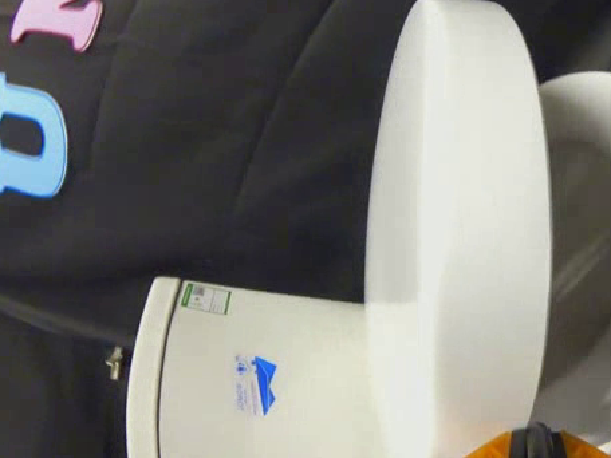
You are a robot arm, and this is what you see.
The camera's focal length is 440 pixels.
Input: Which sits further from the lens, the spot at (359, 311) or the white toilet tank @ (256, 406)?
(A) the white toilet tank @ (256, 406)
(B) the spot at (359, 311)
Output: B
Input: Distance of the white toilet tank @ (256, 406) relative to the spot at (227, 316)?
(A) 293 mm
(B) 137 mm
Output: B
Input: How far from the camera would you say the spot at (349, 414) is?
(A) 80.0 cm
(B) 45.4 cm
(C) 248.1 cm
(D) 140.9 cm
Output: B
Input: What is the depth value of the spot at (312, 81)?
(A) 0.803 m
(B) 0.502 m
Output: A
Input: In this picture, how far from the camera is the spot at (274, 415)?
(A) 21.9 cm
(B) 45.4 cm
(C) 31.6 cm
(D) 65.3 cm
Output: B
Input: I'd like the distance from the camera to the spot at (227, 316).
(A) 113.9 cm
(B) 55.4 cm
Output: B
